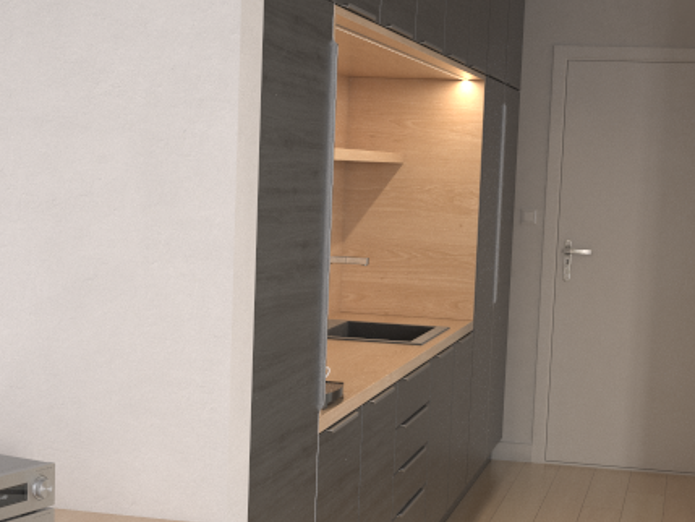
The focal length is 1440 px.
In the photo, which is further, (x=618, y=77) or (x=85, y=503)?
(x=618, y=77)

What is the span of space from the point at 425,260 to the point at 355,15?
2.51m

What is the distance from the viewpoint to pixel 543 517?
20.4ft

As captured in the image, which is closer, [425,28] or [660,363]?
[425,28]

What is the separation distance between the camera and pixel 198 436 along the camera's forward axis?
9.72ft

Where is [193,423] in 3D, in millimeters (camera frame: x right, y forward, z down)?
(-319, 2964, 337)

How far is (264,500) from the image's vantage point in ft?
10.6

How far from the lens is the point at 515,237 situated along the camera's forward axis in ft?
24.2

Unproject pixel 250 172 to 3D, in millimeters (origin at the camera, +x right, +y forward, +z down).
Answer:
(-202, 3002, -183)

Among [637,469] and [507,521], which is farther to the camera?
[637,469]

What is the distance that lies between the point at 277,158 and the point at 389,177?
3.08 m

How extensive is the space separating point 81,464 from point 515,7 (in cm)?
448

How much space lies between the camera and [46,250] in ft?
9.90

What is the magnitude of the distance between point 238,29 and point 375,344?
2500 mm

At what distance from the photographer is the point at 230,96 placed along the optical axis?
9.53 ft

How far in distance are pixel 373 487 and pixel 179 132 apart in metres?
1.78

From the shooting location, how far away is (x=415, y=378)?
496 cm

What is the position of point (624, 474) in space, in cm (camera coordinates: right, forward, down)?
(140, 720, 108)

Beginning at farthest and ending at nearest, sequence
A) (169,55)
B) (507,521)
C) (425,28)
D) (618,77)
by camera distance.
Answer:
1. (618,77)
2. (507,521)
3. (425,28)
4. (169,55)

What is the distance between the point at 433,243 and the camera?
20.4ft

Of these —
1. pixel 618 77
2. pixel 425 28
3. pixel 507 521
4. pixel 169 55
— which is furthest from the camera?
pixel 618 77

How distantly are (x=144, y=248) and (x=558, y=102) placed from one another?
462 centimetres

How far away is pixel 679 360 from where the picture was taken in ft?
23.7
